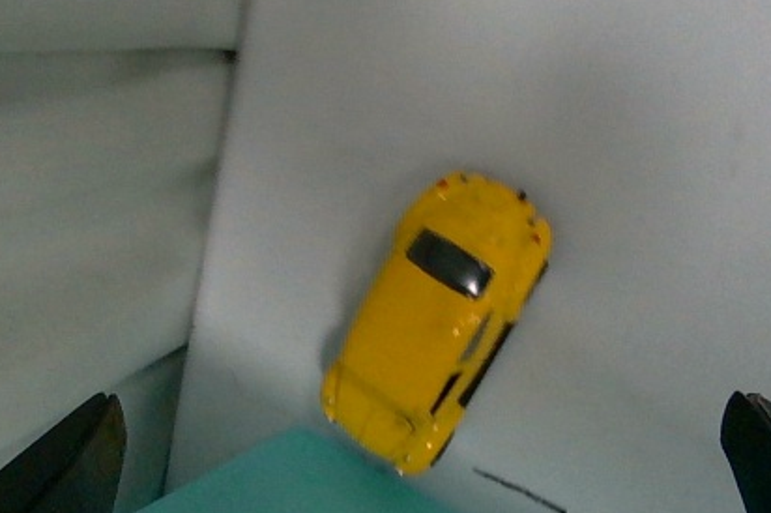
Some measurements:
> Please say if the toy at <440, 321> is on the left or right of the tool. Reply in plain English.
With the gripper as reference, the toy at <440, 321> sits to the right.
> Project the fingertip-to-toy at <440, 321> vector onto the approach axis: how long is it, in centimeters? Reply in plain English.
The toy at <440, 321> lies ahead of the gripper tips, along the gripper axis, by 9.7 centimetres.
